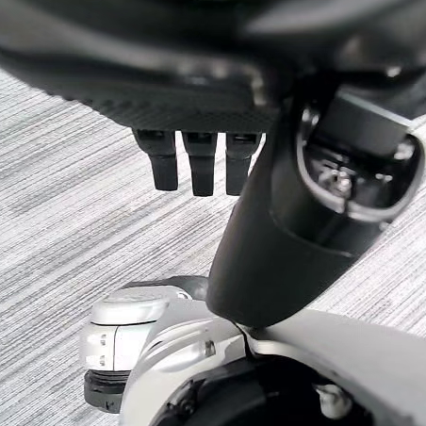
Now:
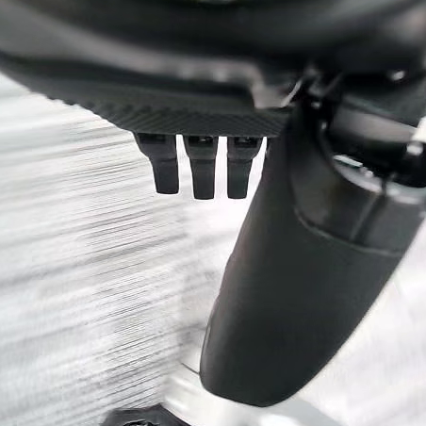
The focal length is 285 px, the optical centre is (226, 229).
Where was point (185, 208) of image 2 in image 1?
hidden
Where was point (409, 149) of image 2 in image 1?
on the gripper
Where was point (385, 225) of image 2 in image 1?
on the gripper
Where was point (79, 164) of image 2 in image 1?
[128, 251]
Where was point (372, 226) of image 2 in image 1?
on the gripper
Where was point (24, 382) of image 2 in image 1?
out of view
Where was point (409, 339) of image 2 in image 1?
out of view
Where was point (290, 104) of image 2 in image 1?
on the gripper
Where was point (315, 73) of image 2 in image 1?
on the gripper
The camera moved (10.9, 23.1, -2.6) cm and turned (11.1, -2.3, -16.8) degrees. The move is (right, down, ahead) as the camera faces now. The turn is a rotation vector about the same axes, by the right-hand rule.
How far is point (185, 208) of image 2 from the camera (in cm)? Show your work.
Same point in image 1: hidden, so can't triangulate
Estimated depth ≈ 62.3 cm
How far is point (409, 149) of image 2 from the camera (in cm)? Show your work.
Same point in image 1: it moves with the camera, so can't triangulate
Estimated depth ≈ 5.2 cm
